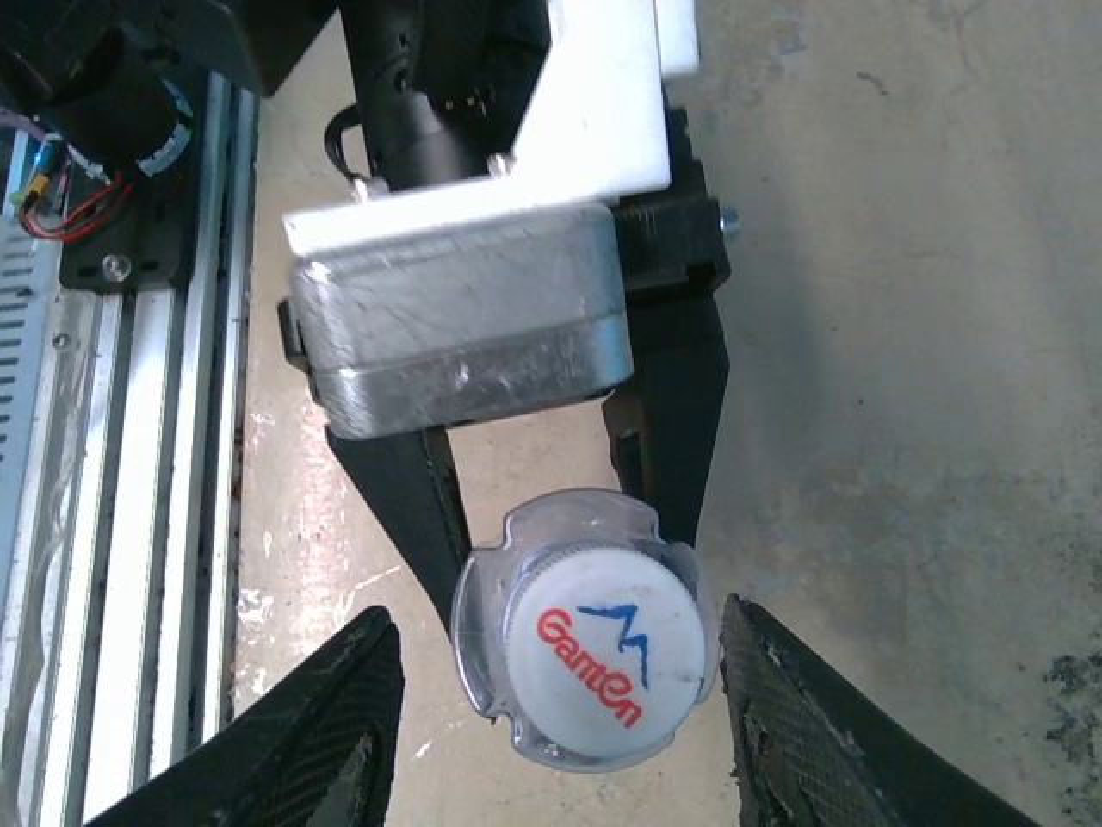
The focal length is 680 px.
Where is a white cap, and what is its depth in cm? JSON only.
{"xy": [606, 646], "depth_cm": 10.5}
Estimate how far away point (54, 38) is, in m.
0.290
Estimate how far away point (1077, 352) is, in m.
0.346
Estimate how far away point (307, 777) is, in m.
0.064
